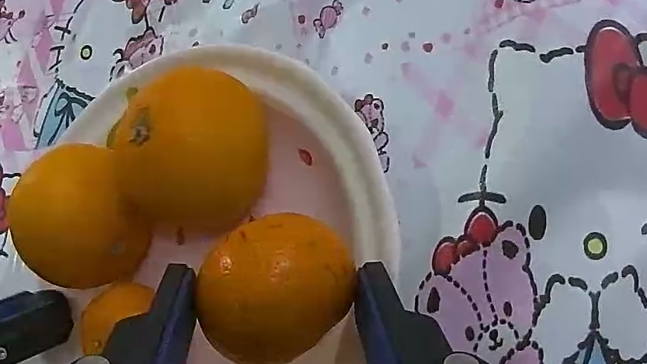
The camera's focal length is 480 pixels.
The estimated width of the small orange at x=275, y=288 is 3.9 cm.
The range from the camera to the small orange at x=275, y=288 is 10.0 cm.
